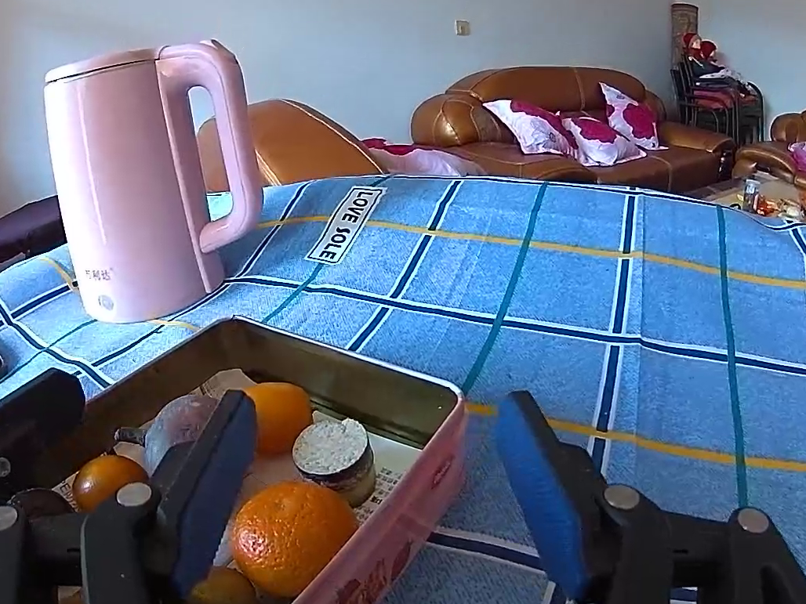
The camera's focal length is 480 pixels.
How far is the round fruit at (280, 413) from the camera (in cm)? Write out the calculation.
Physical size ≈ 3.4 cm
Opposite edges: (274, 382), (288, 453)
Size in pixels = sqrt((288 - 274)^2 + (453 - 382)^2) = 72 px
Distance = focal length * physical size / size in pixels = 480 * 3.4 / 72 = 22.7 cm
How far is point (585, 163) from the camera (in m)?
2.13
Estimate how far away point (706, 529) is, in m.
0.06
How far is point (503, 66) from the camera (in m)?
2.67
